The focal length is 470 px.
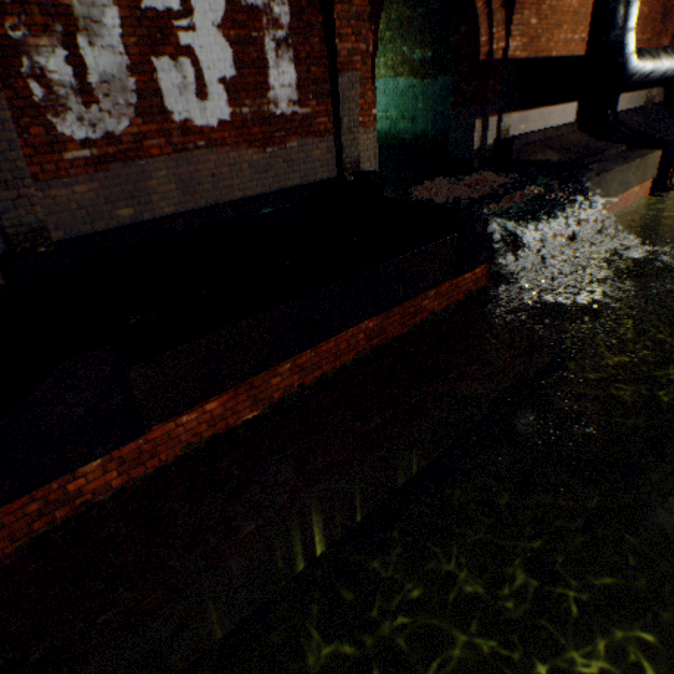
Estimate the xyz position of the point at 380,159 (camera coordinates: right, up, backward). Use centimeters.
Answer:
(122, 496, -1320)

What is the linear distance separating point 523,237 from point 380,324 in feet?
14.2

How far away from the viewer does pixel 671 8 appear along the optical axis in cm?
1516

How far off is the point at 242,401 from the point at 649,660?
264 inches

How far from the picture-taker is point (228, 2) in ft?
19.8

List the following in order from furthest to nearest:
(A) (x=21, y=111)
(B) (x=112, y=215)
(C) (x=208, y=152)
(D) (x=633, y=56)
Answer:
(D) (x=633, y=56)
(C) (x=208, y=152)
(B) (x=112, y=215)
(A) (x=21, y=111)

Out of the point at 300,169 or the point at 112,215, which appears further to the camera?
the point at 300,169

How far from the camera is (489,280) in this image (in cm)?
831

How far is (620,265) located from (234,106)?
11.6 metres

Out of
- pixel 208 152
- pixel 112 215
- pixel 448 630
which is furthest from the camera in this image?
pixel 448 630

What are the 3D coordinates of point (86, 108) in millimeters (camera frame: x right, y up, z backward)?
(-2837, 2587, -5307)

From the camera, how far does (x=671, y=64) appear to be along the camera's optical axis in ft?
32.6

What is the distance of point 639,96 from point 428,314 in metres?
15.1

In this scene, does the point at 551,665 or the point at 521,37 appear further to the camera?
the point at 521,37

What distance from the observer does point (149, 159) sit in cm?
594

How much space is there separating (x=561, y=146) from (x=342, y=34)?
788 centimetres

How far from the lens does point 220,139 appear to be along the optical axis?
256 inches

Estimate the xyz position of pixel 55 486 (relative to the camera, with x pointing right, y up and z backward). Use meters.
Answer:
(-2.45, -1.30, -4.08)

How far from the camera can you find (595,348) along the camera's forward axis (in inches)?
495

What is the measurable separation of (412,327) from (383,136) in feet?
27.2

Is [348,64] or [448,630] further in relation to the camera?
[348,64]

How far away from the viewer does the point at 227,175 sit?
674cm

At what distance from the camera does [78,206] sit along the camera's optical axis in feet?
18.2
